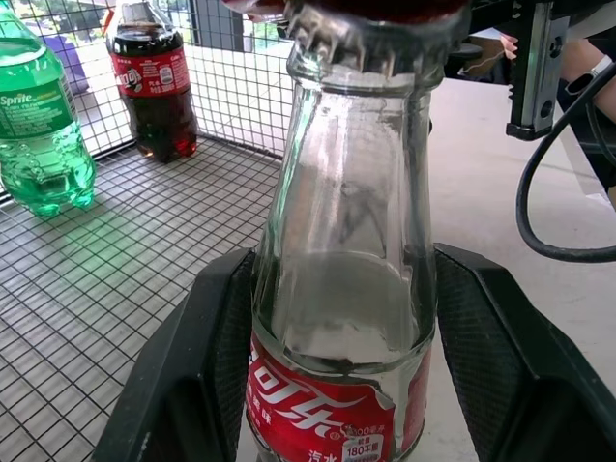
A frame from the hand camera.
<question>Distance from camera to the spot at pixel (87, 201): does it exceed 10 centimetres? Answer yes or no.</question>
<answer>yes</answer>
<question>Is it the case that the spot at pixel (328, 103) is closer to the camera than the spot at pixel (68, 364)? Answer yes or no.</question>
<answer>yes</answer>
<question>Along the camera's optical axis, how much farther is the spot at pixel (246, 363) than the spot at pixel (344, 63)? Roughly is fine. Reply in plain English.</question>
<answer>The spot at pixel (246, 363) is more remote from the camera than the spot at pixel (344, 63) by 2 centimetres.</answer>
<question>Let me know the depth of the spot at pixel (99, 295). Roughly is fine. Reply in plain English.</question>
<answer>In this image, the depth of the spot at pixel (99, 295) is roughly 23 centimetres.</answer>
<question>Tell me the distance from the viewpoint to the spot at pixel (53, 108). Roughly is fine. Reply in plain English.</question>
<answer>The z-distance from the camera to the spot at pixel (53, 108) is 24 centimetres.</answer>
